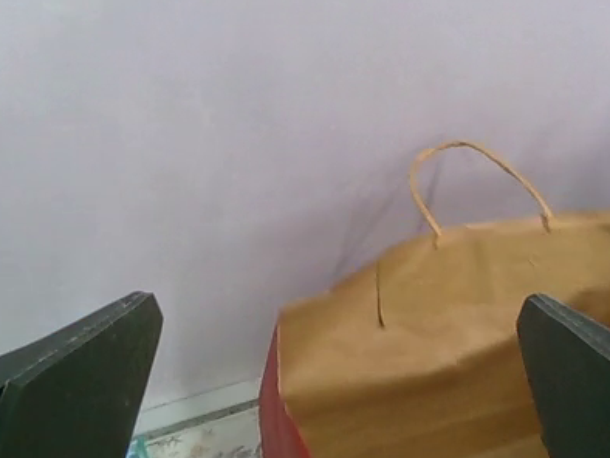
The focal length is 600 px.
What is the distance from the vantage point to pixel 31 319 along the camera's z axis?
0.422 metres

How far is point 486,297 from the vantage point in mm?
360

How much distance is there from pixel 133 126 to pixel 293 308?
0.136m

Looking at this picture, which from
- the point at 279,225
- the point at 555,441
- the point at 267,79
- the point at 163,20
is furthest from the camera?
the point at 279,225

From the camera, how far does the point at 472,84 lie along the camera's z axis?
1.338 ft

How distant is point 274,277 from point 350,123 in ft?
0.485

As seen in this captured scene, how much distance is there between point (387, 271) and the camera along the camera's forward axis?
346 mm

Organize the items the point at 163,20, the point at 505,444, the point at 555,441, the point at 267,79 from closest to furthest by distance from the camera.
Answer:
the point at 555,441
the point at 163,20
the point at 267,79
the point at 505,444

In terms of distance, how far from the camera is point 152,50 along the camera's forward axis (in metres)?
0.318

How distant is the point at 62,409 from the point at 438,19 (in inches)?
12.88

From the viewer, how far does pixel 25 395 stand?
0.092 meters

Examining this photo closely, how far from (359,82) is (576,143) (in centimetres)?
22.8

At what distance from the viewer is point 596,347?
102mm

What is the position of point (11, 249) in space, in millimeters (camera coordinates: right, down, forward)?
(-176, 13, 376)

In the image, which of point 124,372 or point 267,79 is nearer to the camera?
point 124,372

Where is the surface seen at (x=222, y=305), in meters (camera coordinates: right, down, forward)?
(-0.064, 0.060, 0.480)

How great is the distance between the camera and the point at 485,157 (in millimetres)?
465

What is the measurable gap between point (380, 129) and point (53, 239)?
0.220 m

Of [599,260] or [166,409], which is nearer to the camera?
[599,260]

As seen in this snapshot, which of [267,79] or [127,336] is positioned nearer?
[127,336]

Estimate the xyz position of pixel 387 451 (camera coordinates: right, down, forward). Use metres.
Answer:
(0.063, 0.167, 0.448)

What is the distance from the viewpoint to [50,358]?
0.336 ft

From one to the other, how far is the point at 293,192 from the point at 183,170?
0.264 feet
